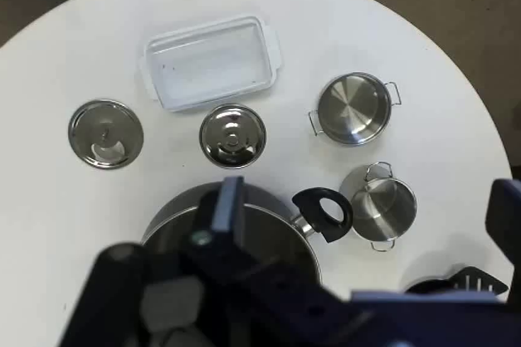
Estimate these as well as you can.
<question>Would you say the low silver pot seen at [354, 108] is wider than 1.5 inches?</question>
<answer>Yes.</answer>
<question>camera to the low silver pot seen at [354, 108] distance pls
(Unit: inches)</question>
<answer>23.6 inches, roughly.</answer>
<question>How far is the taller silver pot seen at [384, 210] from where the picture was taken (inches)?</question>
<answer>It's 24.4 inches away.</answer>
